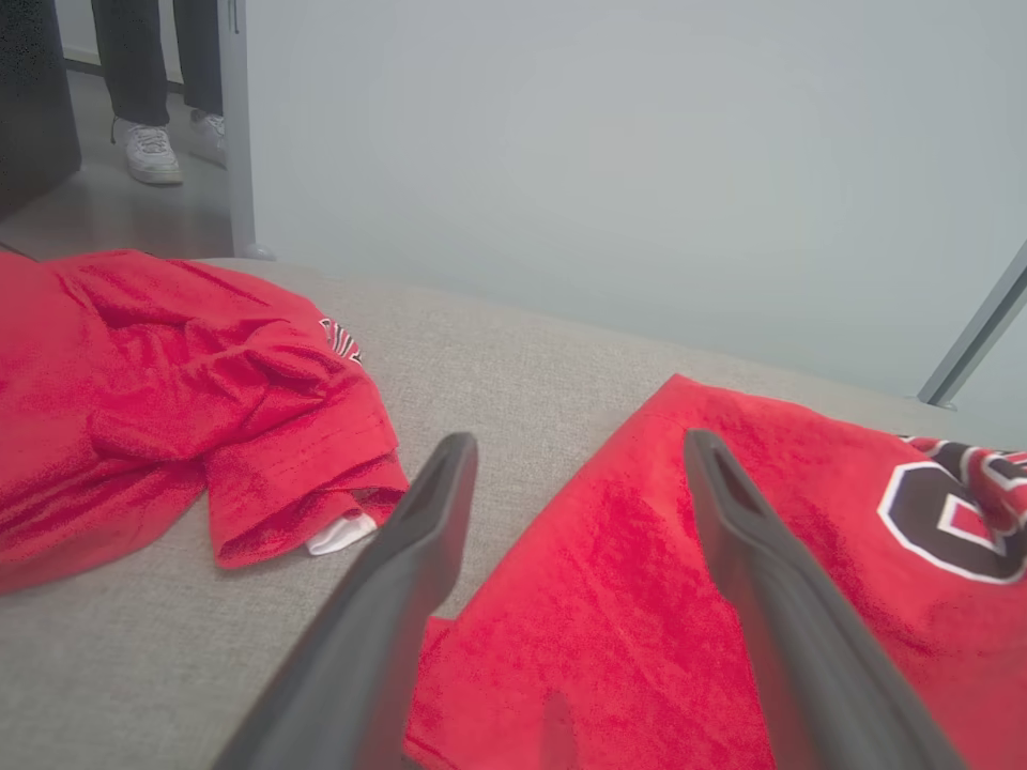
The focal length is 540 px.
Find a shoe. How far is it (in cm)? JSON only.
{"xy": [154, 167], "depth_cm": 132.8}
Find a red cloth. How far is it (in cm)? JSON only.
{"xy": [131, 378], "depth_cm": 19.5}
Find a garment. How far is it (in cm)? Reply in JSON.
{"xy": [625, 672], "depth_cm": 16.3}
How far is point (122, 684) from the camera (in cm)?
13.5
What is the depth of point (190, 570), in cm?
16.3
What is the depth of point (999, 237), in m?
0.675
